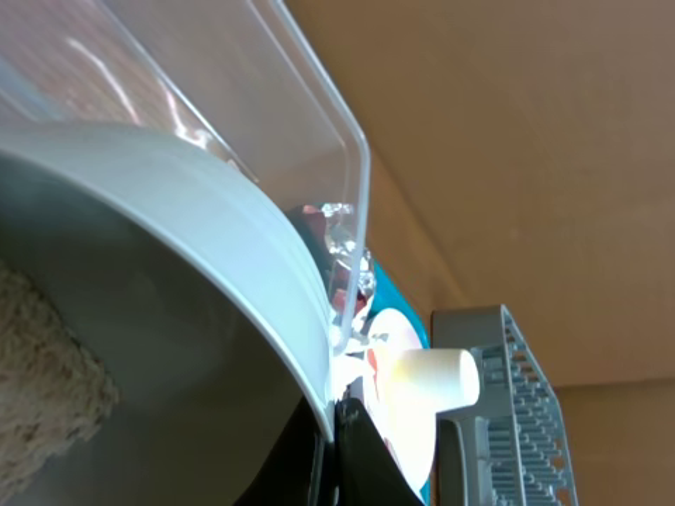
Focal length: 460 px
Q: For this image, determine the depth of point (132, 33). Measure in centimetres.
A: around 29.9 cm
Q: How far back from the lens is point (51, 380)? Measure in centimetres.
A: around 12.7 cm
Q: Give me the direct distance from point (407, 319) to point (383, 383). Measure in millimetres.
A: around 91 mm
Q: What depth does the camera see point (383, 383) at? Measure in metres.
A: around 0.475 m
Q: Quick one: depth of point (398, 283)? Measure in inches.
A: around 24.2 in
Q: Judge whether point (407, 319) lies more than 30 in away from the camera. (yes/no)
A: no
